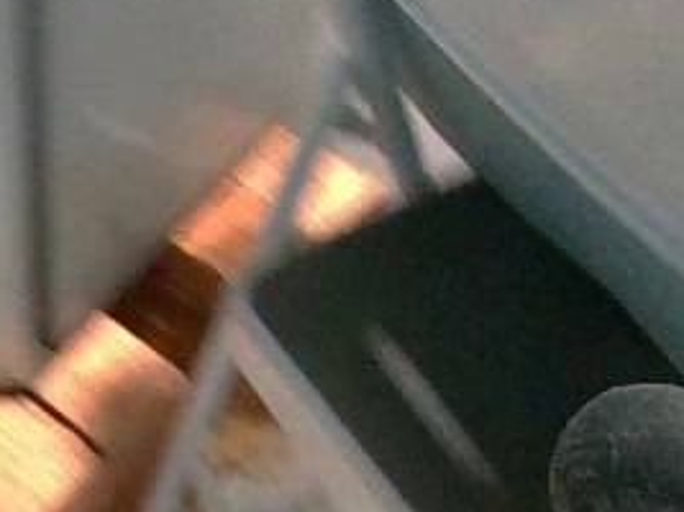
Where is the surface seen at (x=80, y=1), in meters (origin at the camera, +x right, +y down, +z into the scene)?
(-0.143, -0.138, 0.567)

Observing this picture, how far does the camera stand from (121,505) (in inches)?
30.96

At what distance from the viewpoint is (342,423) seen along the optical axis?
1.683 feet

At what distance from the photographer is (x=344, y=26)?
1.676ft

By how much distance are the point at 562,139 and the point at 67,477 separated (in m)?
0.455

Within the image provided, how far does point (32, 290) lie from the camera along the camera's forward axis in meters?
0.668

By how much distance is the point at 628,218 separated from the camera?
0.374m

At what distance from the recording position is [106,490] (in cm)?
74.4

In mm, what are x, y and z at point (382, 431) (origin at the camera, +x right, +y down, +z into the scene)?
(19, 86, 510)

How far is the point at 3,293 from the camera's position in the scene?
25.61 inches

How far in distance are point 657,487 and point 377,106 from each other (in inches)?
19.57

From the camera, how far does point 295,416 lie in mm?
534

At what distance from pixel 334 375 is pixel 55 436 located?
28.3cm

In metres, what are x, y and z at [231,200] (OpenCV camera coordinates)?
(-0.097, -0.047, 0.905)

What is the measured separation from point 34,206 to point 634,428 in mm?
568

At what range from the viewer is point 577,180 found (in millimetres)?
388

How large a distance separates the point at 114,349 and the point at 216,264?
0.122 meters

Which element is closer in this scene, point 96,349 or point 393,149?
point 393,149

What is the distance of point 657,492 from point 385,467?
0.419m

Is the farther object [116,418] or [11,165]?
[116,418]

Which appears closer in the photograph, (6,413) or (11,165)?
(11,165)
